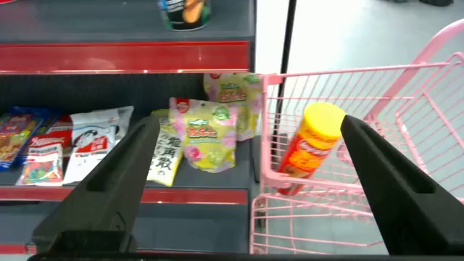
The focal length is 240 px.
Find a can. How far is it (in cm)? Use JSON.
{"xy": [317, 134], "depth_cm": 35.1}
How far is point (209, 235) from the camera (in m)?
0.921
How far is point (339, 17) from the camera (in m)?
2.426
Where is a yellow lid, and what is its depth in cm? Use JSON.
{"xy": [324, 115], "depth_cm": 36.3}
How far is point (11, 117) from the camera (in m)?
0.777
